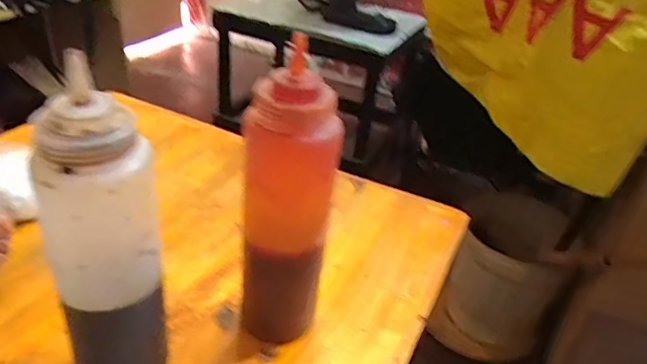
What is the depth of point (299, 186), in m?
0.38
